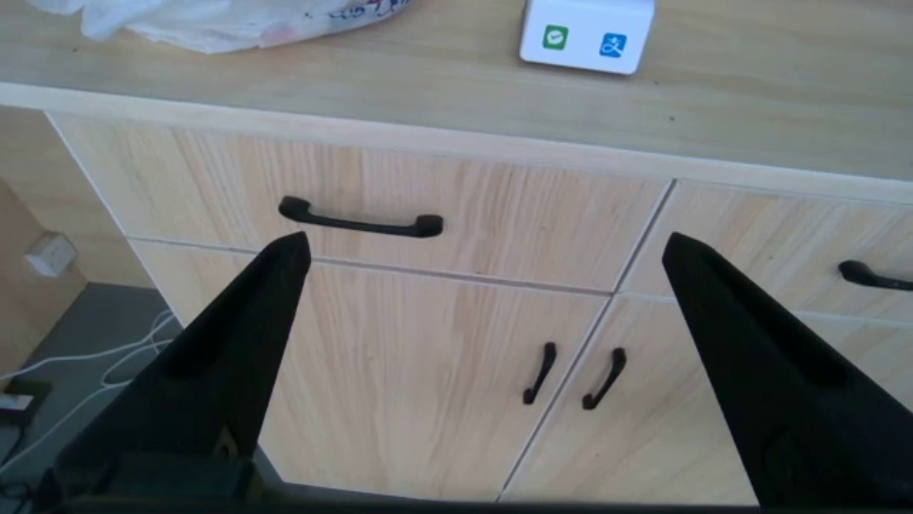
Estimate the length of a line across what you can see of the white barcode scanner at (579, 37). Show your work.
True size: about 9.4 cm
Endpoints: (521, 37), (646, 37)
Apparent size = 646 - 521 = 125 px
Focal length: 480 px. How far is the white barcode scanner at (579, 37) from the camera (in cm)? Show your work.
Depth = focal length * true size / apparent size = 480 * 9.4 / 125 = 36.1 cm
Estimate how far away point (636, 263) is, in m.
0.391
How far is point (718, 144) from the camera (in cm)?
33.1
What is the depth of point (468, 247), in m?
0.394
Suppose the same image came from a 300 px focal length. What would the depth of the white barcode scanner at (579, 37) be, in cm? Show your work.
Depth = focal length * true size / apparent size = 300 * 9.4 / 125 = 22.6 cm
